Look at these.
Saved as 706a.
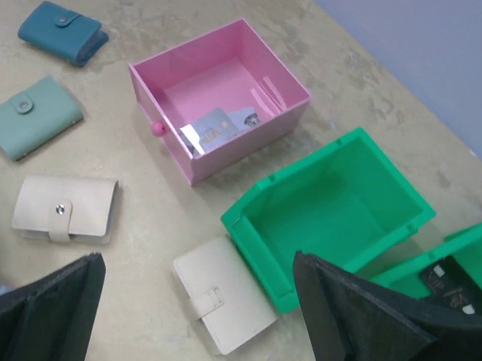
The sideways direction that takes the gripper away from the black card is left.
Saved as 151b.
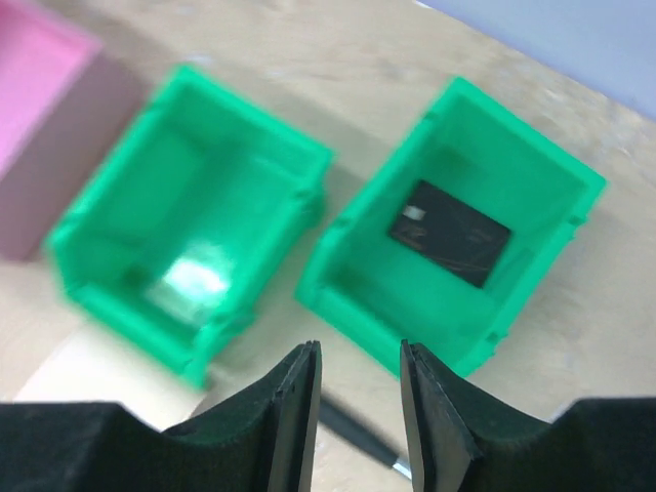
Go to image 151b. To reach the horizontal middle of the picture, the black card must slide left.
